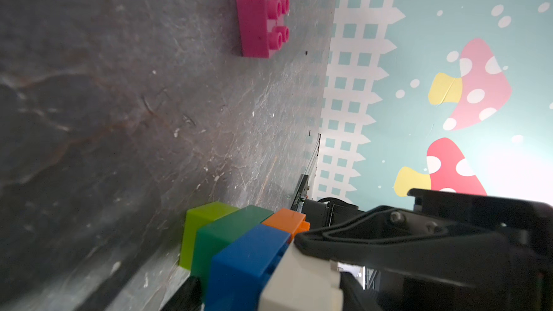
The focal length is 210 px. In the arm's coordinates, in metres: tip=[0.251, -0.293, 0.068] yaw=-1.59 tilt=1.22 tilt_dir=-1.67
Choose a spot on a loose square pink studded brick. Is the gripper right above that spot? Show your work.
Loose square pink studded brick: pixel (261, 20)
Going straight down, the gripper lands at: (200, 264)
Error right in the picture ≈ 0.093 m
Error up in the picture ≈ 0.098 m
Picture right, in the arm's axes = (cos(yaw), sin(yaw)) = (cos(-1.59), sin(-1.59)) = (-0.019, -1.000)
Picture up, in the arm's axes = (-sin(yaw), cos(yaw)) = (1.000, -0.019)
Move = error right * picture right + error up * picture up = 0.093 * (-0.019, -1.000) + 0.098 * (1.000, -0.019) = (0.096, -0.095) m
Goal = tip + move = (0.251, -0.293) + (0.096, -0.095) = (0.347, -0.388) m
Distance to move = sqrt(0.096^2 + (-0.095)^2) = 0.135 m
Lined up (within 0.02 m)? 0.135 >= 0.02, so no
